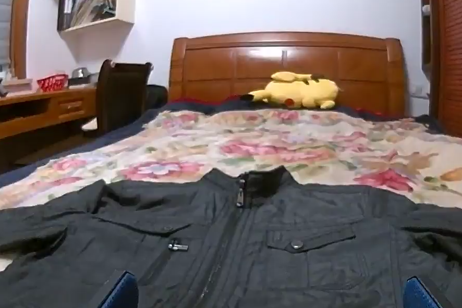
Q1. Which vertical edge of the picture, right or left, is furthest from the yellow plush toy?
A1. left

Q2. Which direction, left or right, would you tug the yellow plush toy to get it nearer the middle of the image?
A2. left

